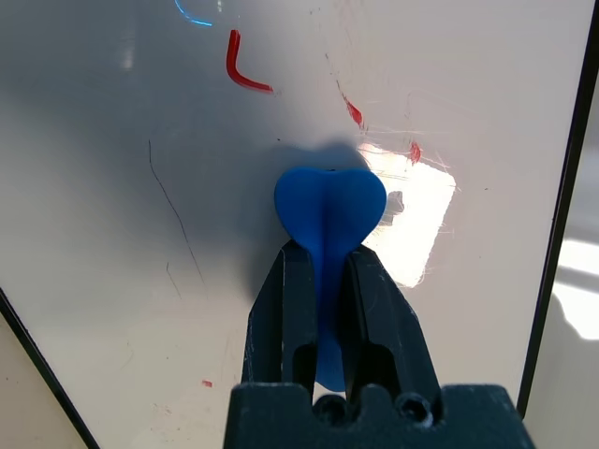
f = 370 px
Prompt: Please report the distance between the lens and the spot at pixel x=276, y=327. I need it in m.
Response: Approximately 0.085 m

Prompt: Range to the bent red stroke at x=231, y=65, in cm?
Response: Approximately 11.1 cm

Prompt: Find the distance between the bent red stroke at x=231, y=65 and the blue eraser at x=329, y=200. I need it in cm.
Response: Approximately 5.1 cm

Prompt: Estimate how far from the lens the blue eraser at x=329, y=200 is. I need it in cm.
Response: Approximately 11.4 cm

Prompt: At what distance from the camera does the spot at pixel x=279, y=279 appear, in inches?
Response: Approximately 3.9 in

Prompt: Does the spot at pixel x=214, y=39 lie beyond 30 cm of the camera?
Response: No

